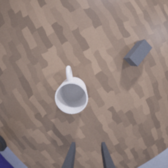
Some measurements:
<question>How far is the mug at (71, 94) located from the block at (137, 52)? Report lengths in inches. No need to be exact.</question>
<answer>Approx. 9 in</answer>
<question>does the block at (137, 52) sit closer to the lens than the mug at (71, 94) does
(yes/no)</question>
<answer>Yes</answer>
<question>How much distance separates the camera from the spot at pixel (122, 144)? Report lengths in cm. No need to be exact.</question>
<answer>Approx. 42 cm</answer>
